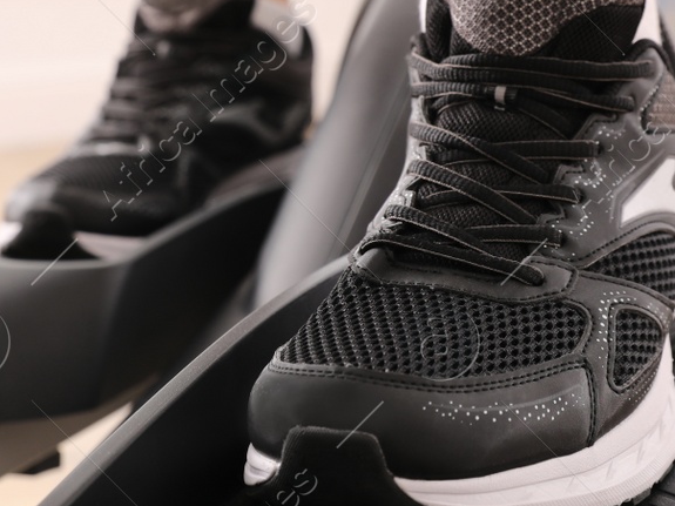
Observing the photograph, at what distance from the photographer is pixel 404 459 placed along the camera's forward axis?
0.62 meters

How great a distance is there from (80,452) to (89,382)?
50 cm

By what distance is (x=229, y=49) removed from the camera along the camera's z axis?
1.07 m

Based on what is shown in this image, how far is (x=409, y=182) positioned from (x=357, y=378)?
0.42 feet

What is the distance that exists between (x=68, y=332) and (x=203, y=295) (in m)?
0.13

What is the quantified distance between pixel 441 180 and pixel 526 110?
5 centimetres

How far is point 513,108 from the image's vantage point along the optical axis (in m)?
0.71

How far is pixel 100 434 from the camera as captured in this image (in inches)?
60.4

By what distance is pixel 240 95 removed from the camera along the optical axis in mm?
1071

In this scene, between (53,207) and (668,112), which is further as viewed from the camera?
(53,207)

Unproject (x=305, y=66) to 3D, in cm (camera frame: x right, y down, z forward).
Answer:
(-2, -14, 114)

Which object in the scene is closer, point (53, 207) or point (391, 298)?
point (391, 298)

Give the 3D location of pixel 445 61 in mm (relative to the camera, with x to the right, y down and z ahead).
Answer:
(53, -94, 737)

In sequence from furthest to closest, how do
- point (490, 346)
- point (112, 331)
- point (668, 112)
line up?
point (112, 331) → point (668, 112) → point (490, 346)

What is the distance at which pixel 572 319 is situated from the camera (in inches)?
26.5

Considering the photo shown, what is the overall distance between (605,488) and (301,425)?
139 millimetres

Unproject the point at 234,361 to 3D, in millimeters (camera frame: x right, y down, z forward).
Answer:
(-49, 51, 713)

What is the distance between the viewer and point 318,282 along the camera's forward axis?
2.50ft

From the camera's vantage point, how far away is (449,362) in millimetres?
640

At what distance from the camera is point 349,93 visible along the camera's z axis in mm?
1009

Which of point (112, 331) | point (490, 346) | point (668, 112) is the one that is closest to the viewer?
point (490, 346)

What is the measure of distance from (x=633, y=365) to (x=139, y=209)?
412 mm
